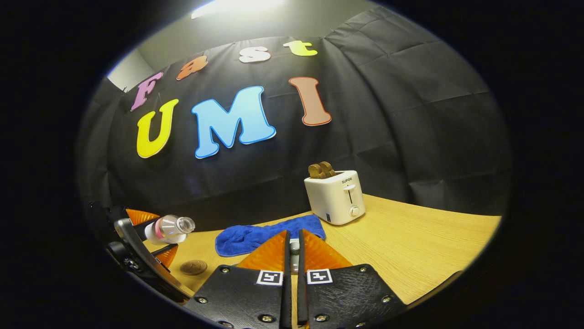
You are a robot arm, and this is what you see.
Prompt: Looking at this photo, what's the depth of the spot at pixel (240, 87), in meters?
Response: Looks like 0.581m.

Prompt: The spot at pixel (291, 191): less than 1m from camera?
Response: yes

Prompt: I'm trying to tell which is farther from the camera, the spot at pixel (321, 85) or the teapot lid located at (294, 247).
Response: The spot at pixel (321, 85) sits farther back.

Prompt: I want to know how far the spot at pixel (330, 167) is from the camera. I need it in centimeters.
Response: It's 45.4cm away.

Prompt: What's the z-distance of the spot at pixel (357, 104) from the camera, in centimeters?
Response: 61.9cm.

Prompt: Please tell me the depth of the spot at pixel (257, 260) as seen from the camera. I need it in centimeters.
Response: 8.1cm.

